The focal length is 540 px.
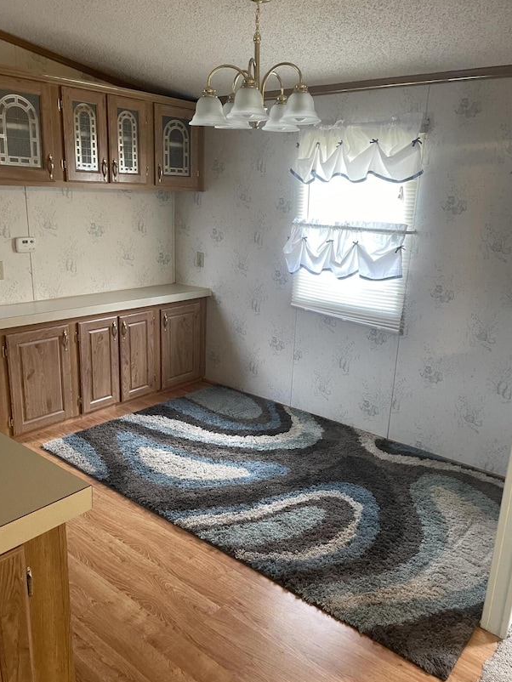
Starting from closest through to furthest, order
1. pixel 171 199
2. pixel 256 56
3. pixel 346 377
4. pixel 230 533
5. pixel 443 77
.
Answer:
pixel 256 56, pixel 230 533, pixel 443 77, pixel 346 377, pixel 171 199

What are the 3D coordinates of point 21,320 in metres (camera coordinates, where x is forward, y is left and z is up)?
(3.26, 1.41, 0.13)

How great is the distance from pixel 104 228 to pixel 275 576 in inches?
113

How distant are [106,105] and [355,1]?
1.86 m

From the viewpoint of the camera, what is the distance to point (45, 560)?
1269 millimetres

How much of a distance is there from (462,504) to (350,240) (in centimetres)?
173

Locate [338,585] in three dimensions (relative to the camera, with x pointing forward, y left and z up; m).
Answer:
(2.26, -0.35, -1.02)

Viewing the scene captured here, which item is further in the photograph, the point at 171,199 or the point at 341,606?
the point at 171,199

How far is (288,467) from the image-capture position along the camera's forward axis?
3232mm

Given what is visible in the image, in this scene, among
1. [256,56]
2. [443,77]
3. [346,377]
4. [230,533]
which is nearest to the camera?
[256,56]

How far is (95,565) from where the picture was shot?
2362 mm

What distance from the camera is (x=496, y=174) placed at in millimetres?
2981

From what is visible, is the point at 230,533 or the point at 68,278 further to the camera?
the point at 68,278

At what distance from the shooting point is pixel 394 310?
346 cm

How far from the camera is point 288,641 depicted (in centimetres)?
200

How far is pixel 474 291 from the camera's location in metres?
3.14

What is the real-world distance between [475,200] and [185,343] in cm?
245

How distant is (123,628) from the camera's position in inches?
79.9

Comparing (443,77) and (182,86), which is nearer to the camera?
(443,77)

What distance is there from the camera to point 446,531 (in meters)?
2.66

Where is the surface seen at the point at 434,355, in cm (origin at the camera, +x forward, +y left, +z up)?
(336, -111, -9)

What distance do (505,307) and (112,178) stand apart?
265 cm

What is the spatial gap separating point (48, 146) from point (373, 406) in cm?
268
